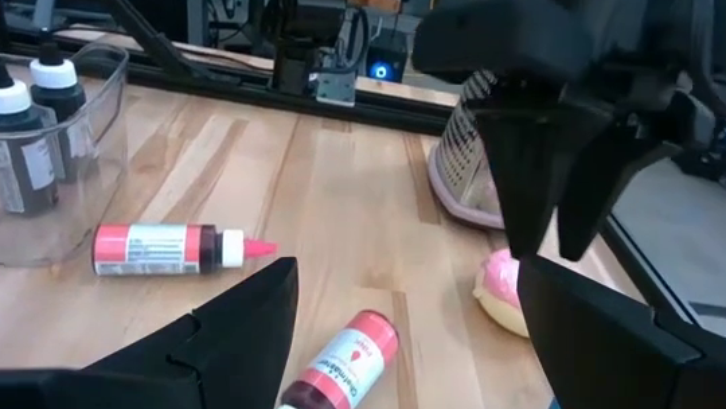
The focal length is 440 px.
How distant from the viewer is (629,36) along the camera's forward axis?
0.182 meters

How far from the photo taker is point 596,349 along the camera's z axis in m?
0.074

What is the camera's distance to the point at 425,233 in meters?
0.412

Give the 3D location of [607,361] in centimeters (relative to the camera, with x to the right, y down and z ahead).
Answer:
(4.1, 2.6, 7.1)

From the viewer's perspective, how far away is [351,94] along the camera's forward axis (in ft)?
1.926

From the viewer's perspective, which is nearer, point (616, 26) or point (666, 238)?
point (616, 26)

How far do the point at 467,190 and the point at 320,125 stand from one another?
0.227 metres

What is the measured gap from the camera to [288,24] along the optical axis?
0.499 metres

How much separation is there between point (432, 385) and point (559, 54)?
0.700ft

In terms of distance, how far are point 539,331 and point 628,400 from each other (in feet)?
0.090

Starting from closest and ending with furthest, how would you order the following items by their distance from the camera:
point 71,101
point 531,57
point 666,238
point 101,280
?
point 531,57, point 101,280, point 71,101, point 666,238

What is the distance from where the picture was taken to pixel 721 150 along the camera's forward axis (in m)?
2.754

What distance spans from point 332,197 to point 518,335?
21.1 cm

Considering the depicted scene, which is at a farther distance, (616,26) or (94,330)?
(94,330)

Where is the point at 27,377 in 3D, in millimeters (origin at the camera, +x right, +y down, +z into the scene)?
(-27, 14, 36)

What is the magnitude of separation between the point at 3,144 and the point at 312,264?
20.9cm

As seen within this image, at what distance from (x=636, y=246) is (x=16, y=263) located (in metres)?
0.525

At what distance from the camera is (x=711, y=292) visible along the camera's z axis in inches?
73.15

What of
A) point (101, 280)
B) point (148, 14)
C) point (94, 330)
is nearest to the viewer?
point (94, 330)

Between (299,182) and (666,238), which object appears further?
(666,238)

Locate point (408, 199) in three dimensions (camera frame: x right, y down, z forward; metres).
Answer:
(0.047, -0.005, 0.452)

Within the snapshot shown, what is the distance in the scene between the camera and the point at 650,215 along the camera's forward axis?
233.3 centimetres

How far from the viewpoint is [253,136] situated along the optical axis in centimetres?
50.4
